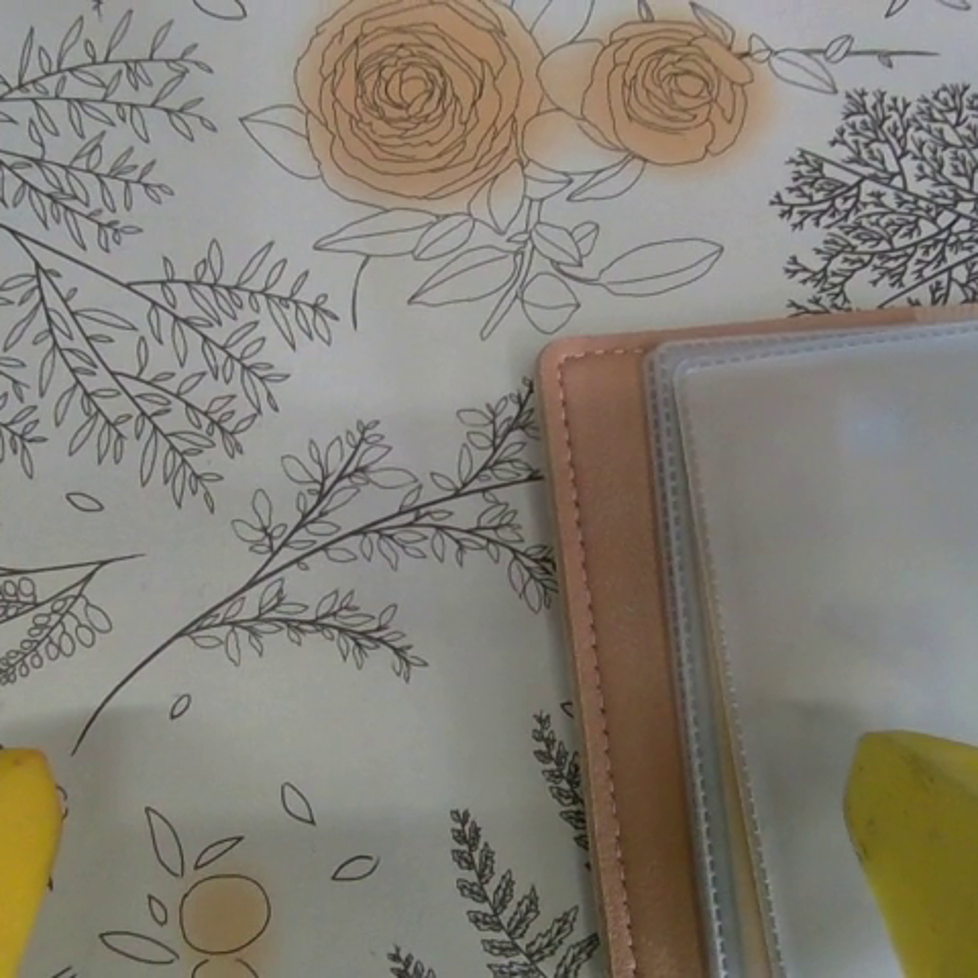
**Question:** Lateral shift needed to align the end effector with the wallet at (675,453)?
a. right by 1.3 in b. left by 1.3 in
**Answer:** a

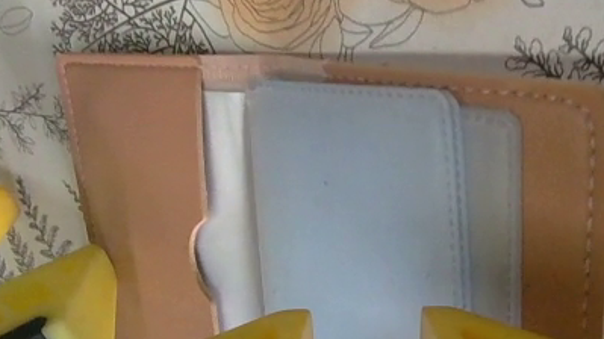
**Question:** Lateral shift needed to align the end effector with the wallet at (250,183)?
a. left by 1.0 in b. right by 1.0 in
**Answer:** a

